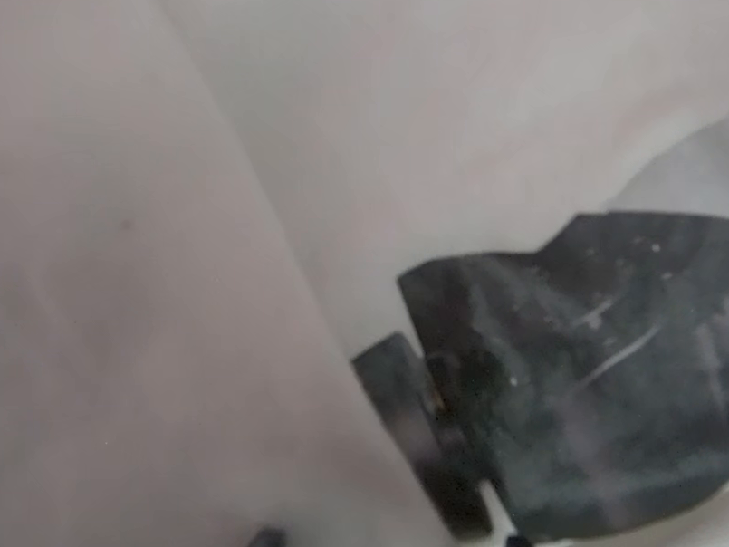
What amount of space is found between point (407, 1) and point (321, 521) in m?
0.074

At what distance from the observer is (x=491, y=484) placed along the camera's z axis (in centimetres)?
10.2

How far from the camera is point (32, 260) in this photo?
0.265 feet

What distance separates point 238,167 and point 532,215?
0.134 ft

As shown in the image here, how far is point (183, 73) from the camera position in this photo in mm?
74

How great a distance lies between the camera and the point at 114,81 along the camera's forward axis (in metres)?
0.073

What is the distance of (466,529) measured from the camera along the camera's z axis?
4.13 inches

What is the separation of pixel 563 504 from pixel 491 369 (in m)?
0.029

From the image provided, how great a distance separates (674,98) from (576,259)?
25 mm

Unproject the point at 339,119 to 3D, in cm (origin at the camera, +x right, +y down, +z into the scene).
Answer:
(-0.3, -1.9, 7.7)

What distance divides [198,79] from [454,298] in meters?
0.045

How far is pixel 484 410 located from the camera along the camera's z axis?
3.81 inches

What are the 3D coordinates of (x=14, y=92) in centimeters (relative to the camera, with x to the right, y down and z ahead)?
(-4.1, -2.0, 7.3)

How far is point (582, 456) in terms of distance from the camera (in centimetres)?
10.2

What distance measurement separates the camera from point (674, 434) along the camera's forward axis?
0.102 meters

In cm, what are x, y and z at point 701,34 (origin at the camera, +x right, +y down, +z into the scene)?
(4.5, -3.0, 7.6)

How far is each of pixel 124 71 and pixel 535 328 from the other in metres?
0.065

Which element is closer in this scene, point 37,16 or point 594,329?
point 37,16

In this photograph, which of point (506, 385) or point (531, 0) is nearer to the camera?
point (531, 0)

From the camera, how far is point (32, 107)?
0.074m

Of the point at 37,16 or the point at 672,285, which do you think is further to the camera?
the point at 672,285
